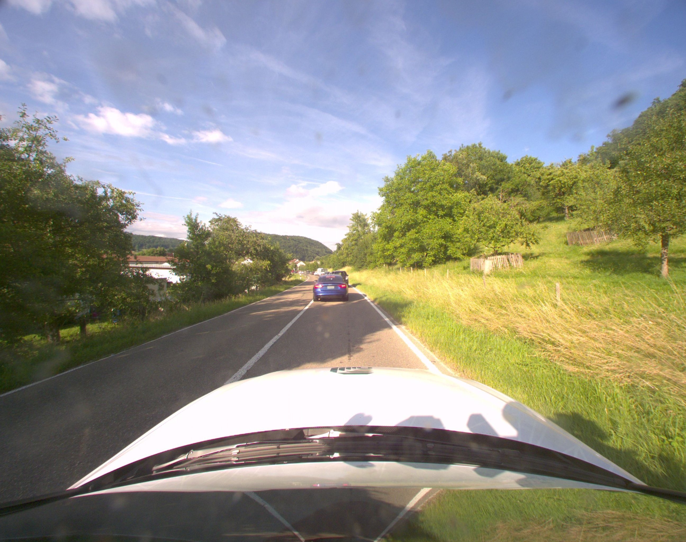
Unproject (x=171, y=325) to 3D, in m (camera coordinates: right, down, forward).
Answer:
(-4.94, 1.54, 7.18)

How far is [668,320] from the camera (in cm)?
466

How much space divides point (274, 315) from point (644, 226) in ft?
46.5

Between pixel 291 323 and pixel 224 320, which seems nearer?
pixel 291 323

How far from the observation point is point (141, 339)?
5.96 meters

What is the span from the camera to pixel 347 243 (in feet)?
189

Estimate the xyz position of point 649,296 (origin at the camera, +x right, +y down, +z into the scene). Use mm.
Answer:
(8252, 734, 7012)

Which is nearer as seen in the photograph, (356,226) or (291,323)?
(291,323)

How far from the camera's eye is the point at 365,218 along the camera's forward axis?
193 ft

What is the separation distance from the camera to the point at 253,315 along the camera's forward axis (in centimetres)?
905

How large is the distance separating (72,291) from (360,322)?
22.6ft

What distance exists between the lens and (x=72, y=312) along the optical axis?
6.86 meters

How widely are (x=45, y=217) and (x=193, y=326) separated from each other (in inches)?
158

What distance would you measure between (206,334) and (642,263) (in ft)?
52.8

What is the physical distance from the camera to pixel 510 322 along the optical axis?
5247mm

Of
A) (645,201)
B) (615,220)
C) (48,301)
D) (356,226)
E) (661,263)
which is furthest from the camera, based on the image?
(356,226)

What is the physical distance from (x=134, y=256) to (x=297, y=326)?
39.2 feet

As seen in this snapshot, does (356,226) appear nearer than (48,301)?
No

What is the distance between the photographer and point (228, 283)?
14.6 m

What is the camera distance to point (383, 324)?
24.0ft

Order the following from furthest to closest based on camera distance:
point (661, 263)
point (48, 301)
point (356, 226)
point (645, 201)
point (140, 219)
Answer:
point (356, 226) → point (140, 219) → point (661, 263) → point (645, 201) → point (48, 301)

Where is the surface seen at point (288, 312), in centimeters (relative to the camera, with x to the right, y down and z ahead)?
(-229, 163, 983)

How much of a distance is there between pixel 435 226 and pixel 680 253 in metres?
14.5
